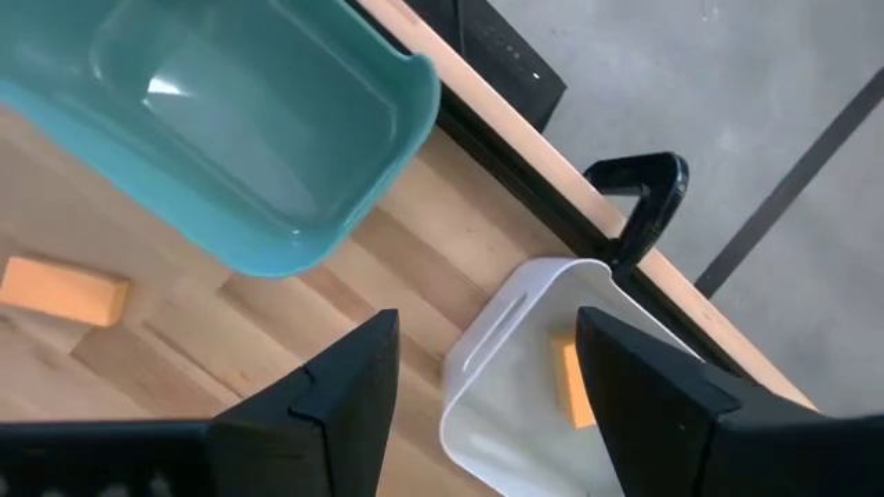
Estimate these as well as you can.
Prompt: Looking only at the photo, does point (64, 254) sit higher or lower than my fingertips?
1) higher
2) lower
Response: 1) higher

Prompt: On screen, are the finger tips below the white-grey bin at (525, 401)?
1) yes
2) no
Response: 2) no

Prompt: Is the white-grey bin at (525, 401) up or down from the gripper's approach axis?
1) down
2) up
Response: 1) down

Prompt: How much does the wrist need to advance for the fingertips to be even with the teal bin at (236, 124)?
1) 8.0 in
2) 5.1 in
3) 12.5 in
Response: 1) 8.0 in

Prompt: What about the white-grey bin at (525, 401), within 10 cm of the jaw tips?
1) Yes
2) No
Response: 2) No

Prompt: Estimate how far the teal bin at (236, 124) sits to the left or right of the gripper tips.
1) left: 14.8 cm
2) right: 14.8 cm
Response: 1) left: 14.8 cm

